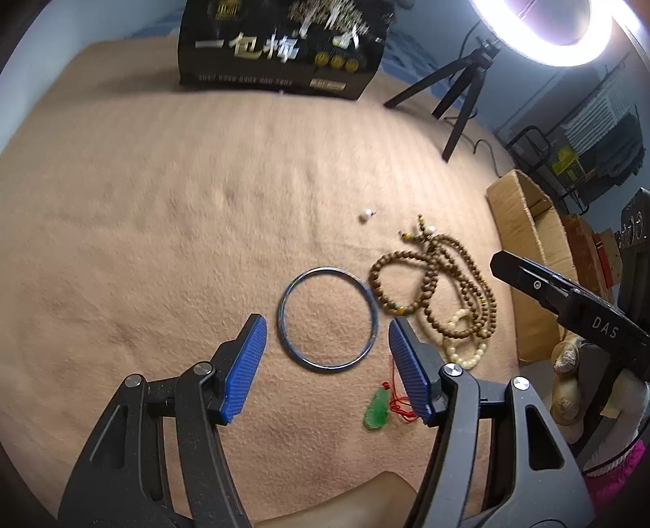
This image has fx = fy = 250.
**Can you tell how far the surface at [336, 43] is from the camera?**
8 in

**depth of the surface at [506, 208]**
11 in

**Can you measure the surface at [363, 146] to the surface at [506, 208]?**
8 in

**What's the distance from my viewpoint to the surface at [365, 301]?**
7 in

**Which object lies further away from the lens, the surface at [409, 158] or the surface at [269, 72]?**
the surface at [409, 158]

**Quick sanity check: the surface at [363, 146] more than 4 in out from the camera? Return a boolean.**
true

